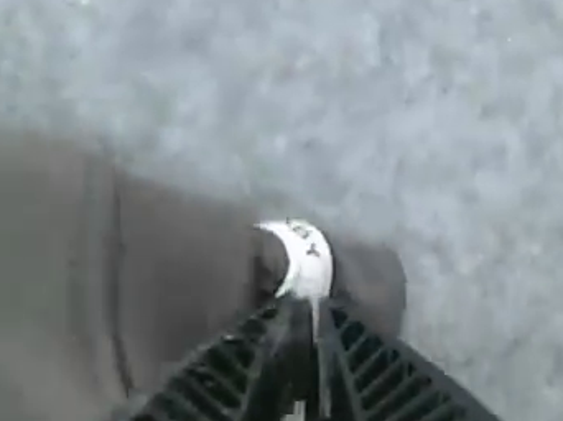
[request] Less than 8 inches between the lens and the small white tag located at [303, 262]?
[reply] Yes.
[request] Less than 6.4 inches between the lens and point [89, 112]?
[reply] Yes.
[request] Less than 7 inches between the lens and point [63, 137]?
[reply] Yes.
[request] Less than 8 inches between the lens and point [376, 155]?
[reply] Yes.
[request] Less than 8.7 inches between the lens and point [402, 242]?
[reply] Yes.
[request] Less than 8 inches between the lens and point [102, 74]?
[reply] Yes.
